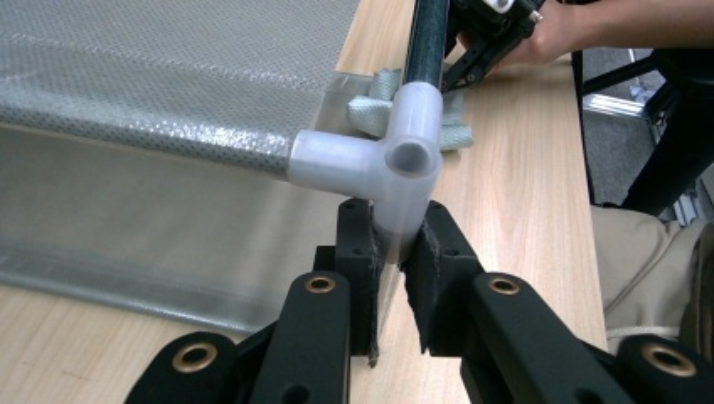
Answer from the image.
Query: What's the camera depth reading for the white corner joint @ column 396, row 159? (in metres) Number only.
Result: 0.074
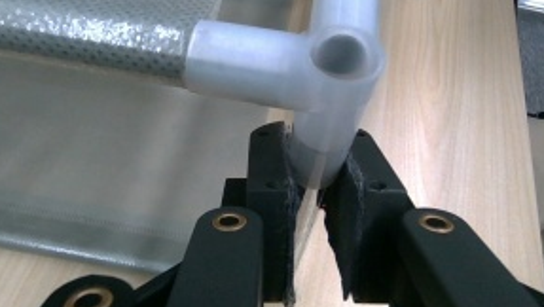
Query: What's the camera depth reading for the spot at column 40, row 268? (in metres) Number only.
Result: 0.234
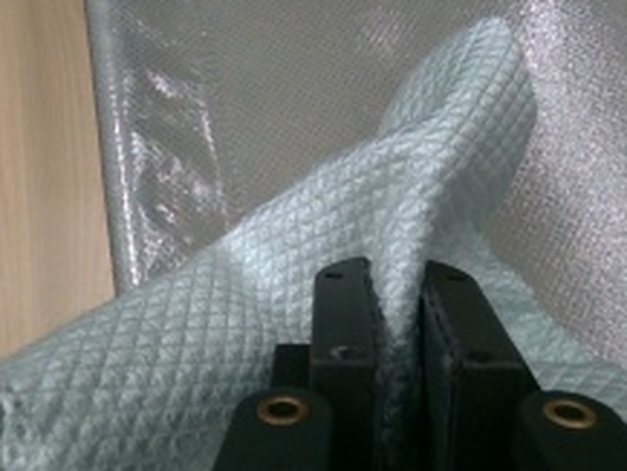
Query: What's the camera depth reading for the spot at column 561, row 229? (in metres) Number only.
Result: 0.321
